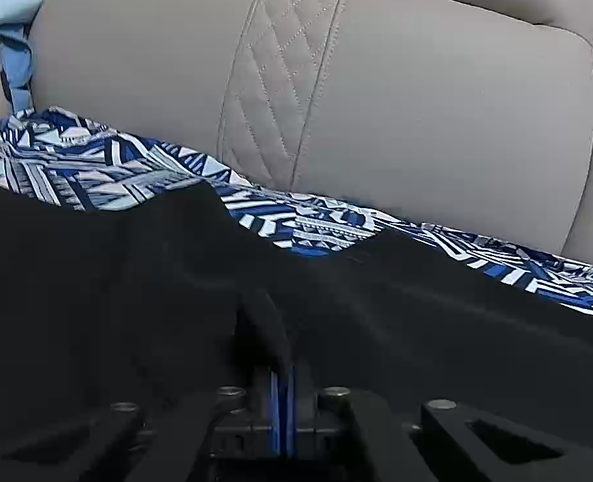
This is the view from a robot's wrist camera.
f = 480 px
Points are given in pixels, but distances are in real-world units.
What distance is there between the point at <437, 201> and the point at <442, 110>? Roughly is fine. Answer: Approximately 3 in.
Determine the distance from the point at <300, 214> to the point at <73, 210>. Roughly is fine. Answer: Approximately 7 in.
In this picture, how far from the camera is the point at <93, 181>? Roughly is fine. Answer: Approximately 13 in.
